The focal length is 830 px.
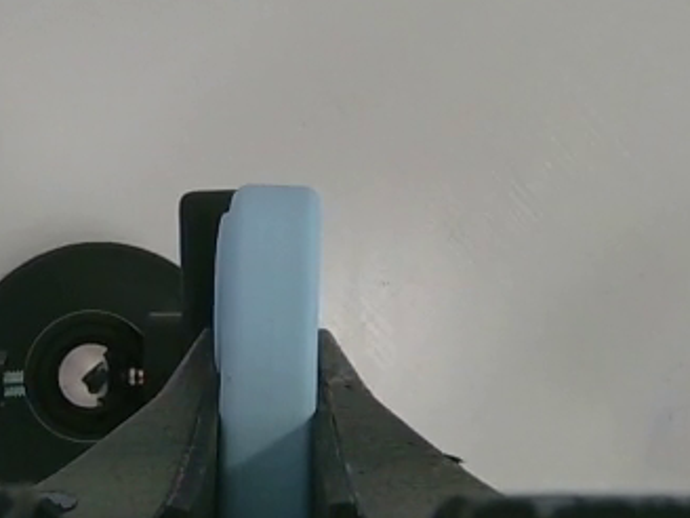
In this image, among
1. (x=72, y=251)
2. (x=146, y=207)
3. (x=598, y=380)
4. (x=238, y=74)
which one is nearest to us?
(x=72, y=251)

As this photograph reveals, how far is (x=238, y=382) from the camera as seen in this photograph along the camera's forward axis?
0.343ft

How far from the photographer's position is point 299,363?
0.350ft

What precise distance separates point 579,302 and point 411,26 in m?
0.162

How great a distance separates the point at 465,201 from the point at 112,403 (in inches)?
7.76

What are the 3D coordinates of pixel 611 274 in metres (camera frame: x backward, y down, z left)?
(-0.433, 0.008, -0.135)

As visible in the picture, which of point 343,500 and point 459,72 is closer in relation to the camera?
point 343,500

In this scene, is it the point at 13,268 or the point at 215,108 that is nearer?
the point at 13,268

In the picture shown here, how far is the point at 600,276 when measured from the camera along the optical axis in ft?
1.412

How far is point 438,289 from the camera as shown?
0.398 metres

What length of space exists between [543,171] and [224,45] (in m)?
0.174

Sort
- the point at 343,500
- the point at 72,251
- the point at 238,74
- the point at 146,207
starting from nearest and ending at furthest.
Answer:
the point at 343,500, the point at 72,251, the point at 146,207, the point at 238,74

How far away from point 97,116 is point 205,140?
0.049 m

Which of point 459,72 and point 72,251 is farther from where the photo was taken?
point 459,72

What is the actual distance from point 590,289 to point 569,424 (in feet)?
0.225

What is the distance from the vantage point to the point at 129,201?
35.5 centimetres

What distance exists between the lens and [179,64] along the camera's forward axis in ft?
1.229

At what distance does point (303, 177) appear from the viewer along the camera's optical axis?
1.264ft

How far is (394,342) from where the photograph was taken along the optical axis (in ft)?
1.264

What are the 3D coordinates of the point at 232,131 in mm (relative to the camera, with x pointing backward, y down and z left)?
(-377, -59, 52)

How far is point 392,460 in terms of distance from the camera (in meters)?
0.088

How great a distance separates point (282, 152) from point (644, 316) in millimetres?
205

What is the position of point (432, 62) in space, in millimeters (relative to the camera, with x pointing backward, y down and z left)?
(-421, -99, -44)
